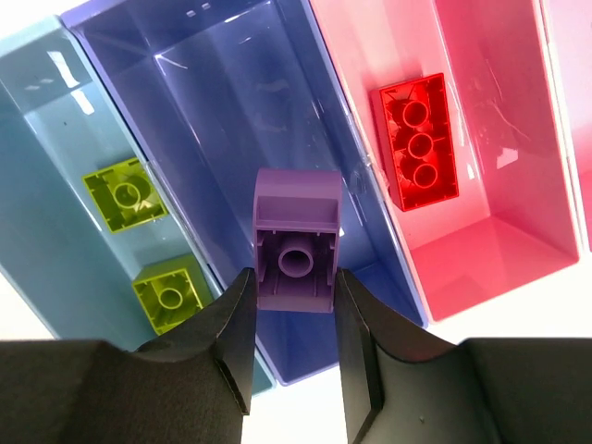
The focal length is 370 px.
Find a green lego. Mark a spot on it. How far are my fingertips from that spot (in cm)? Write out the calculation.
Where the fingertips would meet: at (295, 279), depth ~ 14.9 cm
Green lego: at (128, 203), depth ~ 18.2 cm
Ahead = object depth - fingertip depth = 18.2 - 14.9 = 3.3 cm
Right of the fingertips ~ -8.5 cm
Down from the fingertips ~ -3.3 cm
Total distance = sqrt(ahead**2 + right**2 + down**2) = sqrt(3.3**2 + (-8.5)**2 + (-3.3)**2) = 9.7 cm
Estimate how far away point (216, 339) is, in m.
0.08
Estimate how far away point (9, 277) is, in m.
0.14
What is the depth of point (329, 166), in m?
0.20
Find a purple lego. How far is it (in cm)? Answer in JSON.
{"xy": [297, 205], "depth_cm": 12.9}
